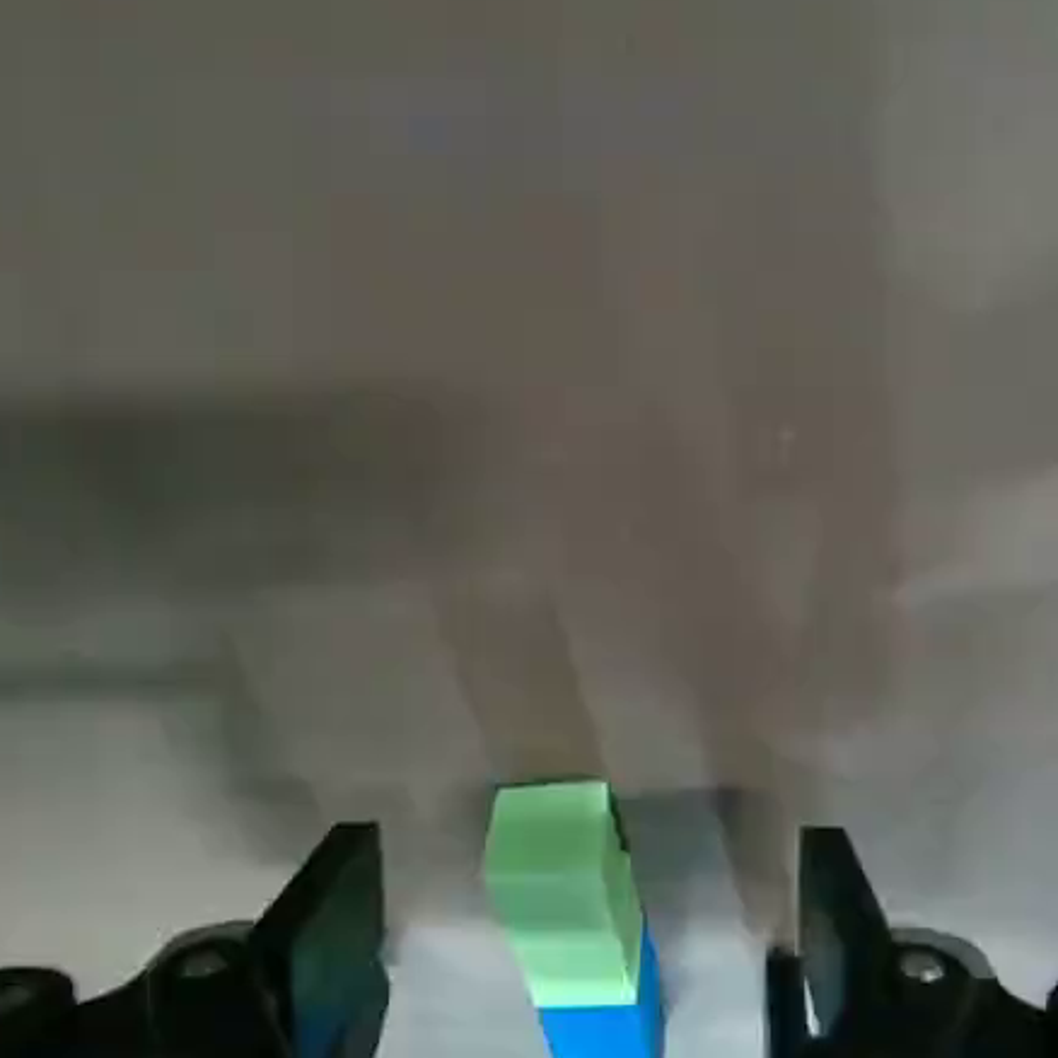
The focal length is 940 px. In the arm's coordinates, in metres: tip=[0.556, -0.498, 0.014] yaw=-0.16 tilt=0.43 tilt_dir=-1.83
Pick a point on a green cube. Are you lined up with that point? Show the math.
Green cube: at (559, 894)
Spot straight below the gripper: (594, 858)
Offset right in the image ≈ -0.005 m
Offset up in the image ≈ 0.000 m
Image right, in the arm's axes = (cos(yaw), sin(yaw)) = (cos(-0.16), sin(-0.16)) = (0.987, -0.159)
Image up, in the arm's axes = (-sin(yaw), cos(yaw)) = (0.159, 0.987)
Move = offset right × image right + offset up × image up = -0.005 × (0.987, -0.159) + 0.000 × (0.159, 0.987) = (-0.005, 0.001) m
Goal = tip + move = (0.556, -0.498) + (-0.005, 0.001) = (0.551, -0.497) m
Distance to move = √((-0.005)² + 0.001²) = 0.005 m
Lined up (within 0.02 m)? 0.005 < 0.02, so yes
